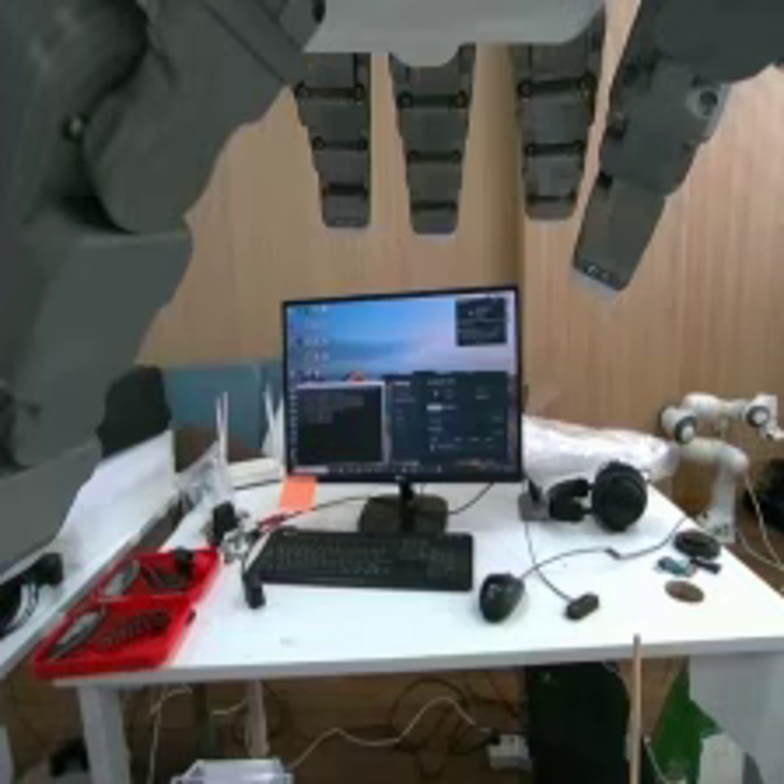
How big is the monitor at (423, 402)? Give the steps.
Actual size: about 53.4 cm
Edges: (285, 402), (519, 402)
Apparent size = 519 - 285 = 234 px
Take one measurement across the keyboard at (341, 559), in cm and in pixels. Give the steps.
Actual size: about 42.6 cm
Edges: (261, 556), (471, 565)
Apparent size = sqrt((471 - 261)^2 + (565 - 556)^2) = 210 px
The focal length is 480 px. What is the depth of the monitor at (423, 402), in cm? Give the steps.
Distance = focal length * actual size / apparent size = 480 * 53.4 / 234 = 109.5 cm
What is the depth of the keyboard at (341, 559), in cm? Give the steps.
Distance = focal length * actual size / apparent size = 480 * 42.6 / 210 = 97.4 cm
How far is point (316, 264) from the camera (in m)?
2.727
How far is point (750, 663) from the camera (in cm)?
74.3
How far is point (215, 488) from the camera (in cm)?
116.2
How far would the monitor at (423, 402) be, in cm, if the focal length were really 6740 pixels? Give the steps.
Distance = focal length * actual size / apparent size = 6740 * 53.4 / 234 = 1538.1 cm
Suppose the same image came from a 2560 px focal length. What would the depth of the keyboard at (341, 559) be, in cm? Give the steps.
Distance = focal length * actual size / apparent size = 2560 * 42.6 / 210 = 519.3 cm
